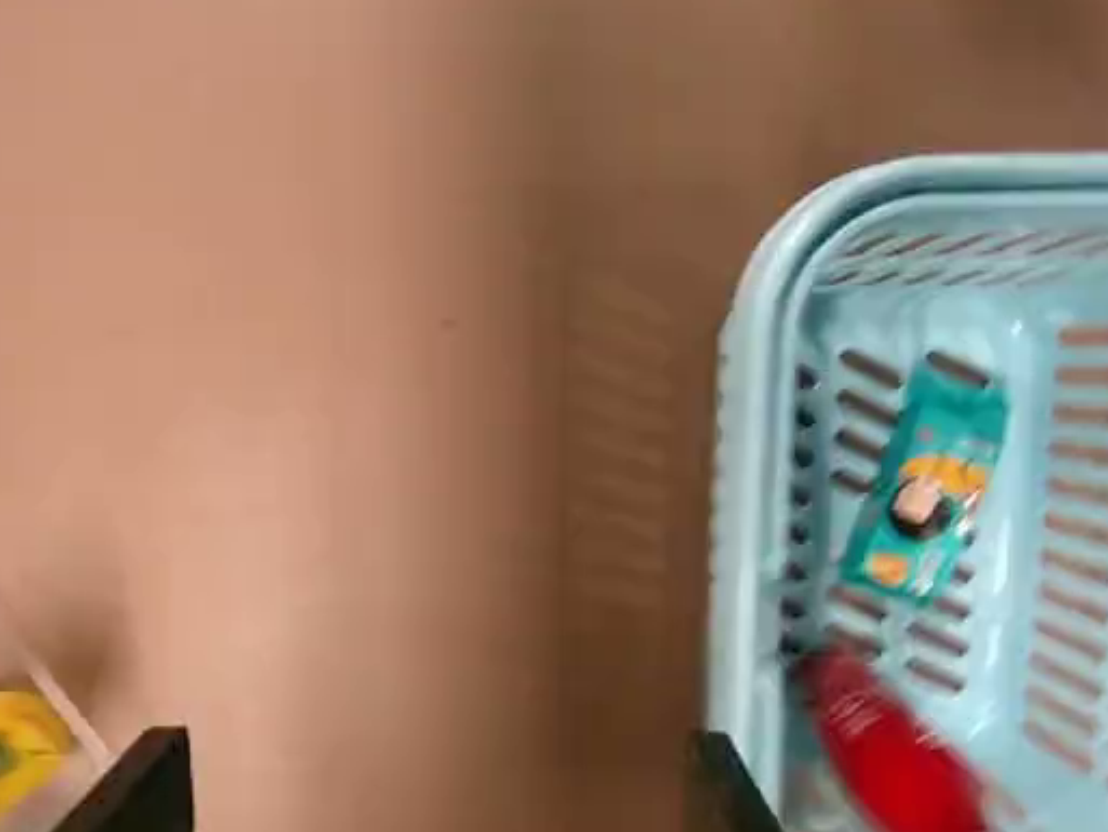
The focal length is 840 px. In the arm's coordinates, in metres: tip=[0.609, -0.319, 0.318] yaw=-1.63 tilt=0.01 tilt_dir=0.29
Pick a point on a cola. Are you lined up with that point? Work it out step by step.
Cola: pixel (884, 761)
Spot straight below the gripper: (485, 495)
Offset right in the picture ≈ 0.186 m
Offset up in the picture ≈ -0.111 m
Picture right, in the arm's axes = (cos(yaw), sin(yaw)) = (cos(-1.63), sin(-1.63)) = (-0.059, -0.998)
Picture up, in the arm's axes = (-sin(yaw), cos(yaw)) = (0.998, -0.059)
Move = offset right · picture right + offset up · picture up = 0.186 · (-0.059, -0.998) + (-0.111) · (0.998, -0.059) = (-0.122, -0.179) m
Target = tip + move = (0.609, -0.319) + (-0.122, -0.179) = (0.487, -0.498) m
Distance to move = √((-0.122)² + (-0.179)²) = 0.217 m
Lined up (within 0.02 m)? 0.217 ≥ 0.02, so no
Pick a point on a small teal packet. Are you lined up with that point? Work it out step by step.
Small teal packet: pixel (921, 504)
Spot straight below the gripper: (485, 495)
Offset right in the picture ≈ 0.222 m
Offset up in the picture ≈ 0.001 m
Picture right, in the arm's axes = (cos(yaw), sin(yaw)) = (cos(-1.63), sin(-1.63)) = (-0.059, -0.998)
Picture up, in the arm's axes = (-sin(yaw), cos(yaw)) = (0.998, -0.059)
Move = offset right · picture right + offset up · picture up = 0.222 · (-0.059, -0.998) + 0.001 · (0.998, -0.059) = (-0.012, -0.222) m
Target = tip + move = (0.609, -0.319) + (-0.012, -0.222) = (0.597, -0.541) m
Distance to move = √((-0.012)² + (-0.222)²) = 0.222 m
Lined up (within 0.02 m)? 0.222 ≥ 0.02, so no
